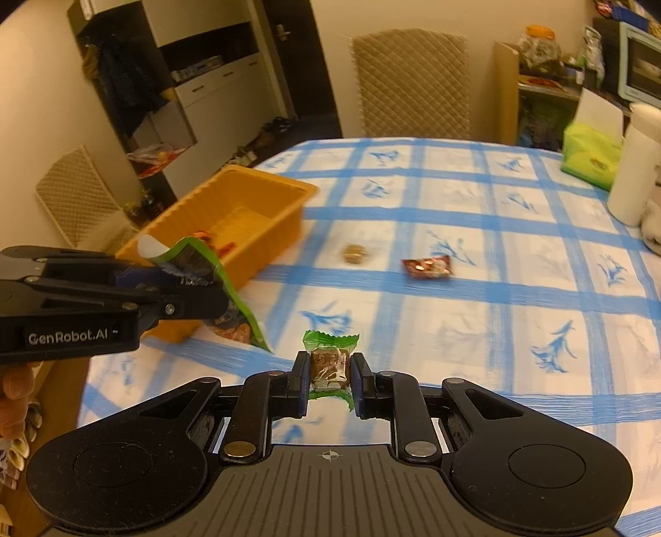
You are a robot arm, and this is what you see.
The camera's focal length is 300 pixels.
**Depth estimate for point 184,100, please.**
about 174.3 cm

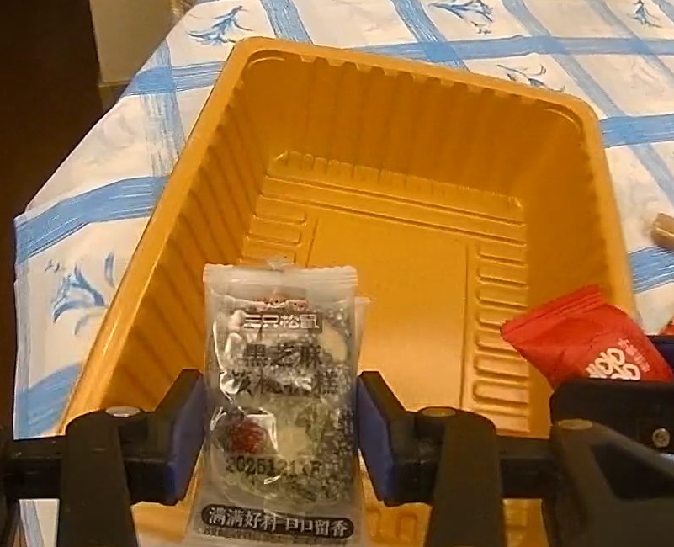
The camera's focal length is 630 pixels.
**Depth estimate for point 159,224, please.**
about 25.1 cm

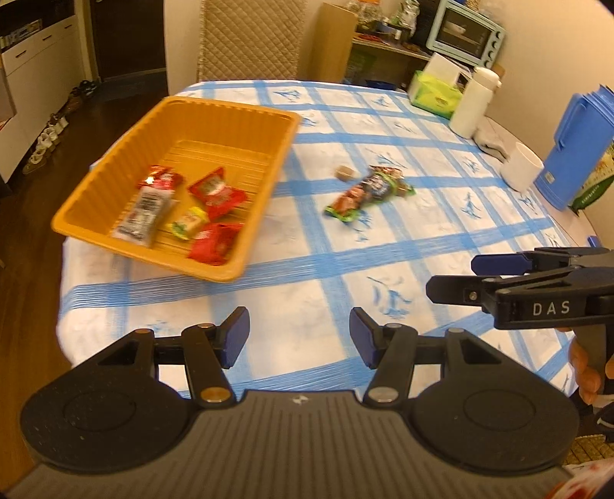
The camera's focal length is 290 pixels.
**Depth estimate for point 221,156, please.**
about 38.3 cm

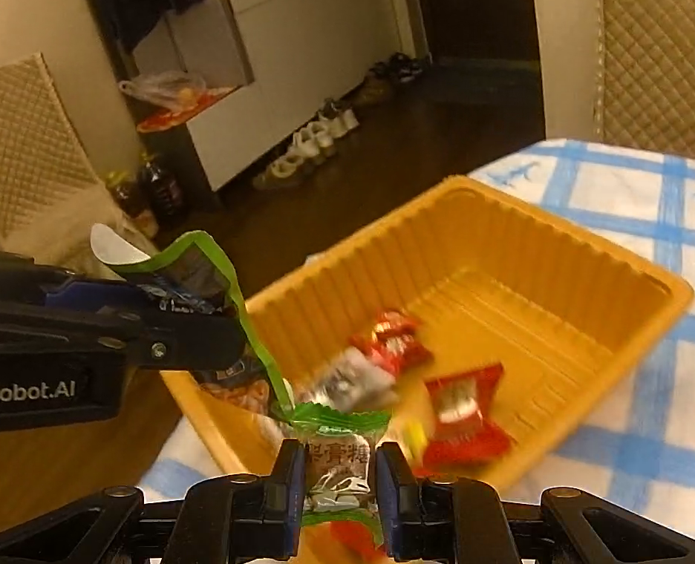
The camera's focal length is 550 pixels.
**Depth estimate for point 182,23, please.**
about 203.8 cm

